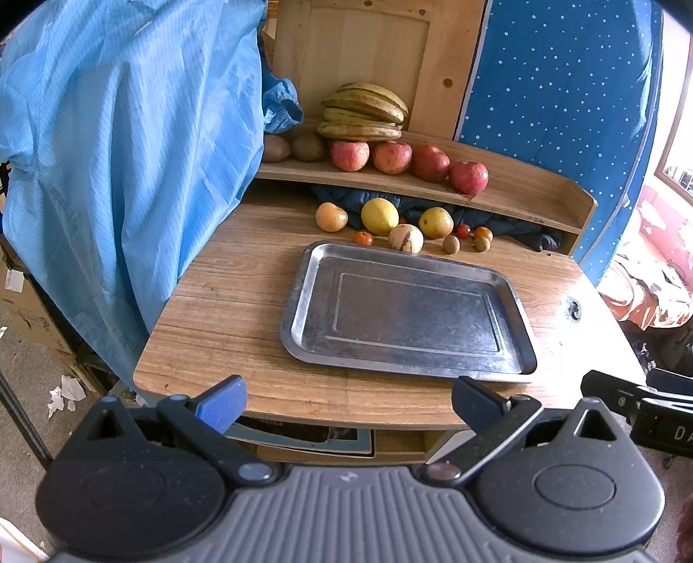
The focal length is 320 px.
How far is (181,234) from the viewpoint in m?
0.334

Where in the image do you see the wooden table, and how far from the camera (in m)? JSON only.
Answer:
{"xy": [225, 295], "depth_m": 0.360}

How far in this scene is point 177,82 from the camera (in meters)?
0.256

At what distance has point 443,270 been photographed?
0.445 meters

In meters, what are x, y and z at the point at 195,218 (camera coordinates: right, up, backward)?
(-0.209, 0.110, -0.389)

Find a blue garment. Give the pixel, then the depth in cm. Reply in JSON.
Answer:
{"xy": [121, 152], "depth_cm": 25.8}

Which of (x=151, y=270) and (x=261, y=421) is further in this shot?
(x=261, y=421)

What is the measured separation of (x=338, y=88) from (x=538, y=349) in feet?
1.687

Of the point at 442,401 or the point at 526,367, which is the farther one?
the point at 526,367

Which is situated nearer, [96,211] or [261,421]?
[96,211]

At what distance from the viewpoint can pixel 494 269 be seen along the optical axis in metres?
0.483

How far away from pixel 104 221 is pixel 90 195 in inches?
1.54

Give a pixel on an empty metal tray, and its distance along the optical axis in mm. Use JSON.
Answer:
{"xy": [303, 277], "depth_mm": 379}

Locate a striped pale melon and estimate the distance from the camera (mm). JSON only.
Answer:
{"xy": [406, 238], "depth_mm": 440}

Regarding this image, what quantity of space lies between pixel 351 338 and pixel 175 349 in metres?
0.189

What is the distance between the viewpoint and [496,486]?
52mm

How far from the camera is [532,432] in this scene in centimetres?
7.9

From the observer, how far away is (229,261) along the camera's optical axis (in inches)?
15.93

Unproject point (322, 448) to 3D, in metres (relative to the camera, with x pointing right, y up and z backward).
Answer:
(-0.035, -0.189, -0.376)

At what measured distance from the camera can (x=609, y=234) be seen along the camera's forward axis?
0.569m

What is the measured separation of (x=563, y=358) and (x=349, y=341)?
29.0 cm

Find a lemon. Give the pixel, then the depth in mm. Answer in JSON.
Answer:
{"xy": [379, 215], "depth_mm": 467}

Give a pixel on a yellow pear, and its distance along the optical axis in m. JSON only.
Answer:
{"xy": [435, 222], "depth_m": 0.481}
